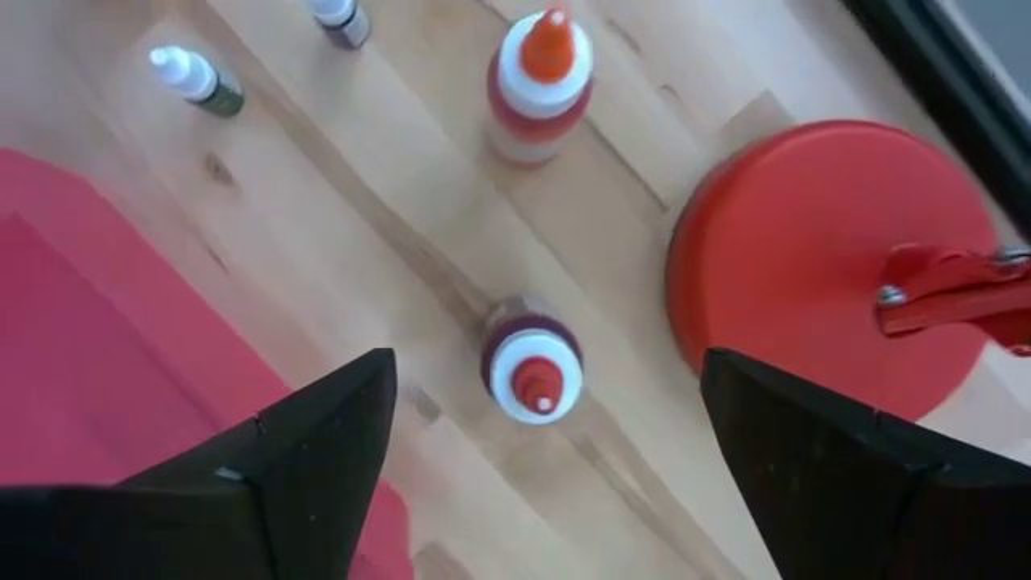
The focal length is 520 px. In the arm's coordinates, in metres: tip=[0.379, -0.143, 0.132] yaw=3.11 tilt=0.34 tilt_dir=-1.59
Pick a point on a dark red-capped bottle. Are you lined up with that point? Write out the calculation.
Dark red-capped bottle: pixel (527, 368)
Where the gripper would land: (550, 348)
Offset right in the image: about -0.007 m
Offset up in the image: about -0.005 m
Image right, in the arm's axes = (cos(yaw), sin(yaw)) = (cos(3.11), sin(3.11)) = (-1.000, 0.032)
Image up, in the arm's axes = (-sin(yaw), cos(yaw)) = (-0.032, -1.000)
Move = offset right * image right + offset up * image up = -0.007 * (-1.000, 0.032) + (-0.005) * (-0.032, -1.000) = (0.007, 0.005) m
New position = tip + move = (0.379, -0.143) + (0.007, 0.005) = (0.386, -0.138) m
Length of the move = sqrt(0.007^2 + 0.005^2) = 0.009 m
Lined up (within 0.02 m)? 0.009 < 0.02, so yes
